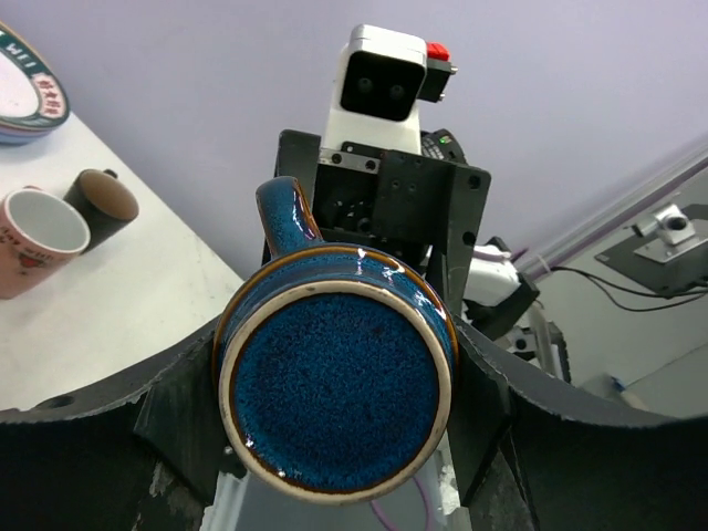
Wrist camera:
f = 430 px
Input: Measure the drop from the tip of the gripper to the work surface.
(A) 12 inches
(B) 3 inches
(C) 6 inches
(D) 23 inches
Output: (A) 12 inches
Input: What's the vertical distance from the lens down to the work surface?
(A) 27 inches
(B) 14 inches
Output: (B) 14 inches
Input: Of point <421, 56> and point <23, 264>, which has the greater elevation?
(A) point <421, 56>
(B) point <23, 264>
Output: (A) point <421, 56>
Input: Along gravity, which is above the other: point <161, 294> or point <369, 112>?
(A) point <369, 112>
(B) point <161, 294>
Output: (A) point <369, 112>
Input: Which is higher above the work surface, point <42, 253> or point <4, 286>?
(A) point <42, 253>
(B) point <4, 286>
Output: (A) point <42, 253>
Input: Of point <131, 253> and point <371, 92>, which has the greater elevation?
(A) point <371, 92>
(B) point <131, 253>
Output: (A) point <371, 92>
